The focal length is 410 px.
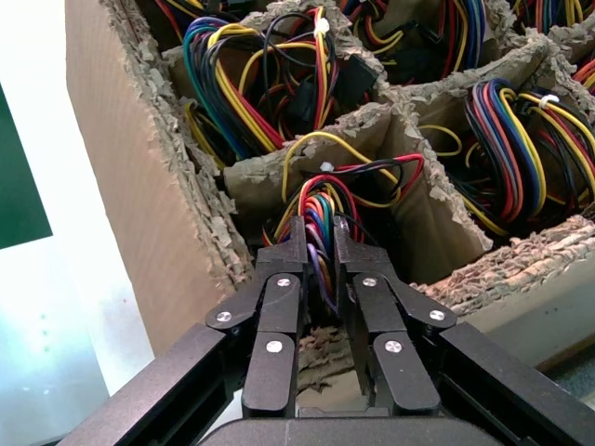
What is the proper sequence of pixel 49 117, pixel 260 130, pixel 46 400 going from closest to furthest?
pixel 260 130 → pixel 49 117 → pixel 46 400

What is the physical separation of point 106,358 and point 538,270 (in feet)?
1.249

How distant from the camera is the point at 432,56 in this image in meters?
0.226

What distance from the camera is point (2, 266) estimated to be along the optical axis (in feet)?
3.043

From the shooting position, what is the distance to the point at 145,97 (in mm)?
175

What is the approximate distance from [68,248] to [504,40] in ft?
1.422

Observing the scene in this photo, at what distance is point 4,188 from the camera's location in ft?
4.423

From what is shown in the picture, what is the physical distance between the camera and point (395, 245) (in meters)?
0.209

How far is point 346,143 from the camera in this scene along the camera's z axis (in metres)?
0.178

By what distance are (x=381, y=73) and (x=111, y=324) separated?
0.350 meters

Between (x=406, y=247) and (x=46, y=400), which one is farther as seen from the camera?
(x=46, y=400)

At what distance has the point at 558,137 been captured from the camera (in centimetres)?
18.3

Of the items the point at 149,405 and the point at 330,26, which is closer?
the point at 149,405

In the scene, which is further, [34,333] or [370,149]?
[34,333]

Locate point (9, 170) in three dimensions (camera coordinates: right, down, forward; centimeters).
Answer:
(-99.0, -18.1, 136.7)

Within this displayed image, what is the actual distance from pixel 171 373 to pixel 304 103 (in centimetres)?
14.3

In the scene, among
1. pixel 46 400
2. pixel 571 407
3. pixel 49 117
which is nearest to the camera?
pixel 571 407

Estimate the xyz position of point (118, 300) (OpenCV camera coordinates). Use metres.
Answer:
(-0.181, 0.079, 0.405)

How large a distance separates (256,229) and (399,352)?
0.387 feet

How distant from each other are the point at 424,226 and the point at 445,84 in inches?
2.63

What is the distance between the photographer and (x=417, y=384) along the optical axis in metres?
0.078

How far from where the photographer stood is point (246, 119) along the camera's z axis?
168mm

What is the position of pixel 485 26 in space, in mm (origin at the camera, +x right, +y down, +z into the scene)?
(96, -101, 209)
